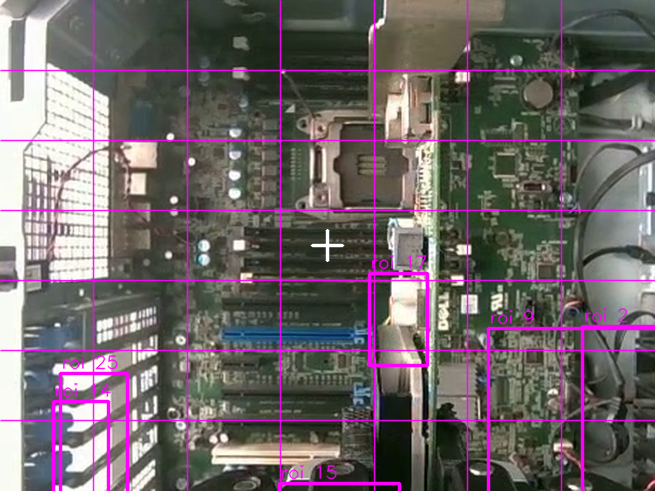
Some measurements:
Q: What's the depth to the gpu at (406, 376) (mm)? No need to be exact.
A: approximately 134 mm
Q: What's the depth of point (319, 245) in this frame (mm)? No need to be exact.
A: approximately 385 mm
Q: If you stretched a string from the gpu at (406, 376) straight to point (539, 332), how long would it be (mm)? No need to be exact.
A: approximately 274 mm
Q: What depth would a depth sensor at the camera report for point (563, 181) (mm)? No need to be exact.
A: approximately 376 mm
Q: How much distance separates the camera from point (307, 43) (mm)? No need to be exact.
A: approximately 387 mm
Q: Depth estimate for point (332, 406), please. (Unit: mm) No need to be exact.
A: approximately 384 mm
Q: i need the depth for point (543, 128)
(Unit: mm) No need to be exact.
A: approximately 377 mm
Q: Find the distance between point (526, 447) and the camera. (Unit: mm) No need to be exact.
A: approximately 374 mm
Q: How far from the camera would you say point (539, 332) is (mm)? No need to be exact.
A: approximately 376 mm
